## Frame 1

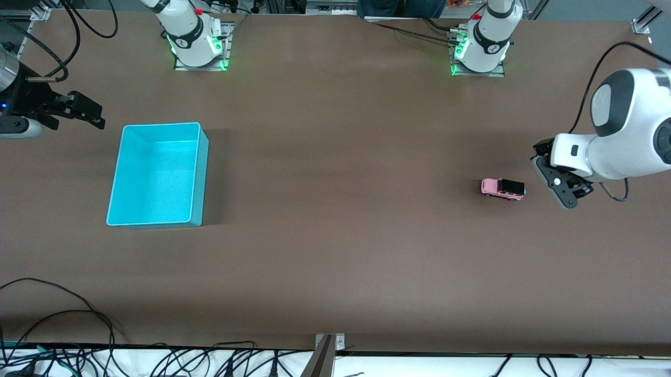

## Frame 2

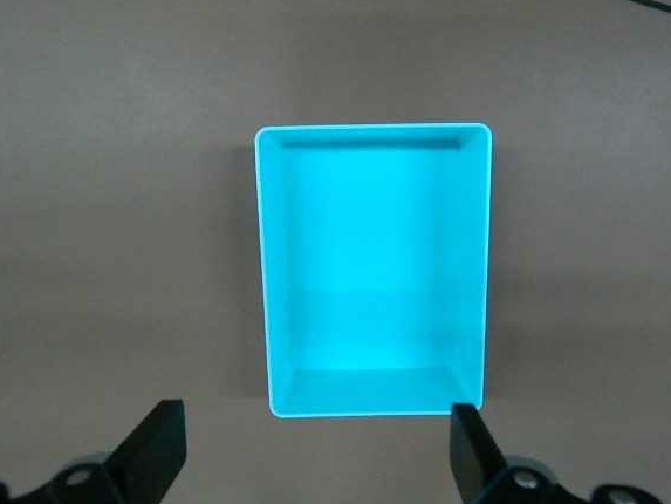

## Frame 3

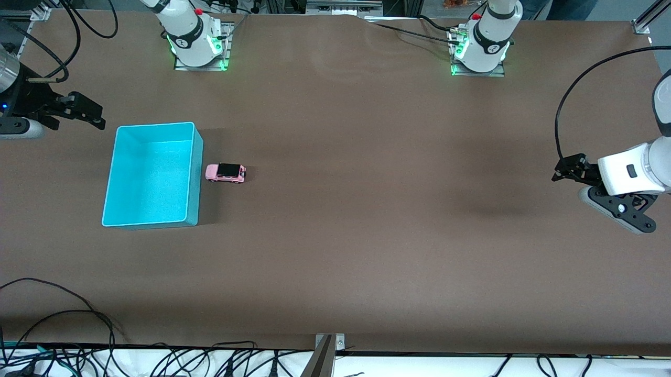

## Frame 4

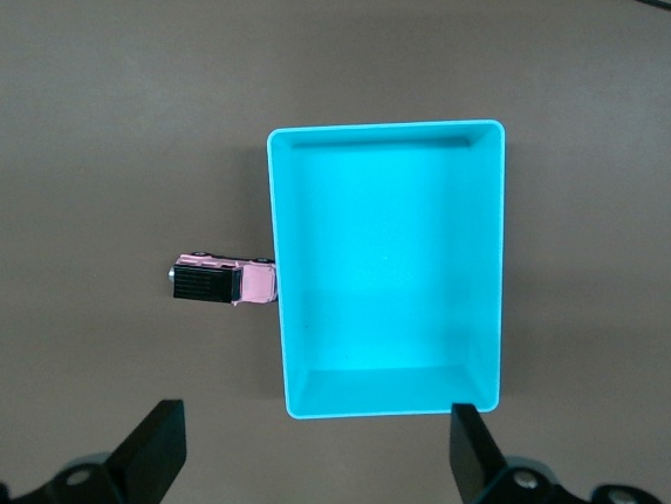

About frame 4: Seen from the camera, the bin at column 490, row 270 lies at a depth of 489 mm.
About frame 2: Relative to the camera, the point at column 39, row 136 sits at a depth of 567 mm.
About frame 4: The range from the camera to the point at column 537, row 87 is 532 mm.
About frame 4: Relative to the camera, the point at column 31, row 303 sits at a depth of 603 mm.
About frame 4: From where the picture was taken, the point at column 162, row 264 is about 589 mm away.
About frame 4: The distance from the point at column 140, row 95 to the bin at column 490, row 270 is 461 mm.
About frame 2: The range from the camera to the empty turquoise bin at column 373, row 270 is 574 mm.
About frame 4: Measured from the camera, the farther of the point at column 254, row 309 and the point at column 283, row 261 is the point at column 254, row 309.
